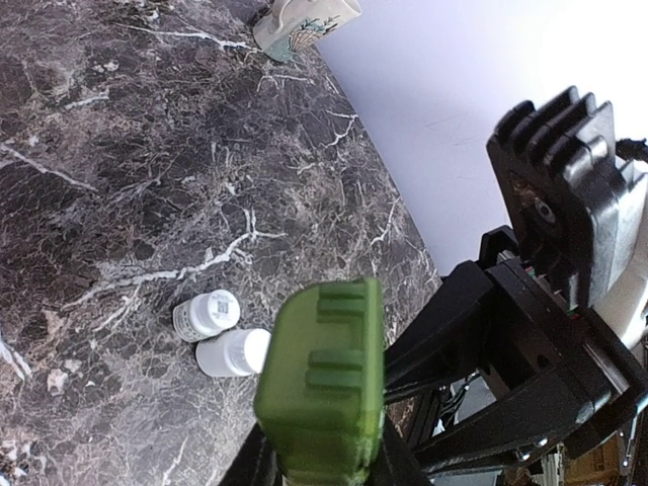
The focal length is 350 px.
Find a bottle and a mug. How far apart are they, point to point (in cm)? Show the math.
Bottle: pixel (208, 314), depth ≈ 20.4 cm
Mug: pixel (296, 24), depth ≈ 39.8 cm
Offset across the image ≈ 33.6 cm
Depth offset = 39.8 − 20.4 = 19.4 cm
Distance = √(offset across the image² + depth offset²) = √(33.6² + 19.4²) = 38.8 cm
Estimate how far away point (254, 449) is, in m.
0.070
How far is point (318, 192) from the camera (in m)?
0.434
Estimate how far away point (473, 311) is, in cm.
12.9
